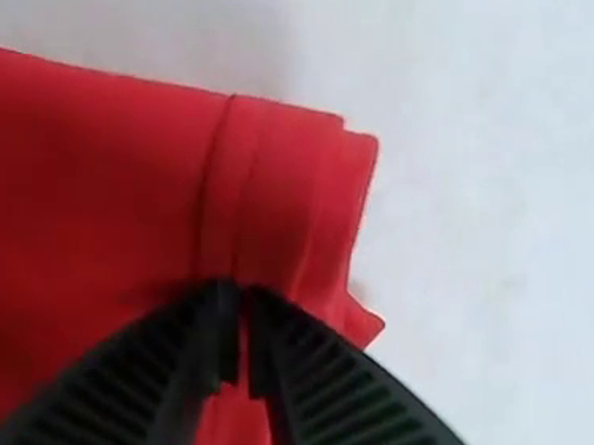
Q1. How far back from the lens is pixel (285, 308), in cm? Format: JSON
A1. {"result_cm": 12}

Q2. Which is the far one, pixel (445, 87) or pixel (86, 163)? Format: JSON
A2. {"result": "pixel (445, 87)"}

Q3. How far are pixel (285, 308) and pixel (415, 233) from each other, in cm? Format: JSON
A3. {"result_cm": 5}

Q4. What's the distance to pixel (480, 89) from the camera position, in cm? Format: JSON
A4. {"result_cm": 15}

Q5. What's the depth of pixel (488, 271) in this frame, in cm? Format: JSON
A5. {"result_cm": 16}

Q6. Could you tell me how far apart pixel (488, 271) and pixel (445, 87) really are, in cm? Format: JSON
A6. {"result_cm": 4}

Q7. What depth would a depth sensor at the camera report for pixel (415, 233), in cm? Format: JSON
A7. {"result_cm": 16}

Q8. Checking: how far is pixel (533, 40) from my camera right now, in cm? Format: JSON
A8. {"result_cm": 14}

